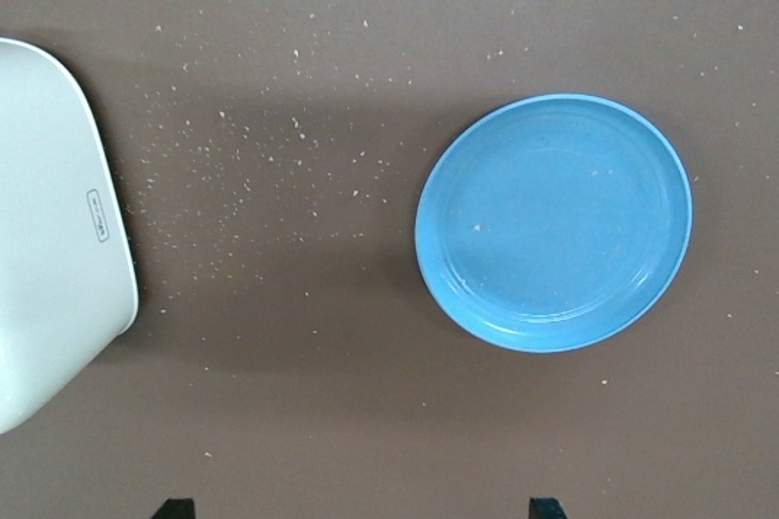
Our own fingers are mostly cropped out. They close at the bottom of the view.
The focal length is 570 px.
1. Estimate the vertical offset, in the tool frame, from the end-effector axis to the toaster. I need it in cm. Answer in JSON. Use signs: + is down.
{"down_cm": -8.5}
2. is the toaster left of the jaws
Answer in JSON.
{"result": true}
3. How far past the fingertips, in the pointing direction, is the toaster? I need it in cm. Answer in JSON.
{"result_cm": 16.5}
